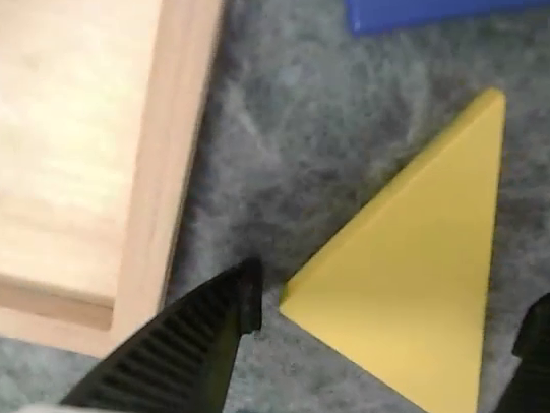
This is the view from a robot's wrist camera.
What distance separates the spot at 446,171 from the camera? 9.9 centimetres
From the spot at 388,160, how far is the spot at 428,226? 1.7 centimetres
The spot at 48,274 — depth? 12.3 centimetres
